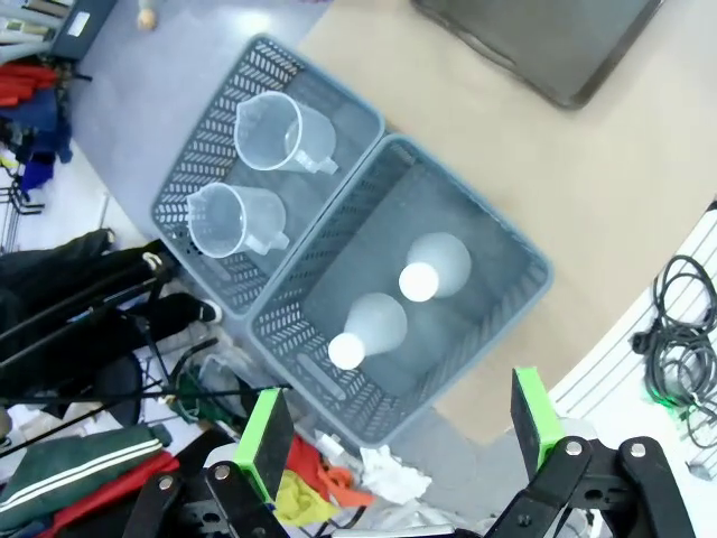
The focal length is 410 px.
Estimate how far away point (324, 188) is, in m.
0.560
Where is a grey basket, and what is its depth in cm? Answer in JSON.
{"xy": [401, 196], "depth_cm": 52.8}
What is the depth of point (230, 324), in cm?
180.9
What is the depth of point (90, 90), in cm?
193.9
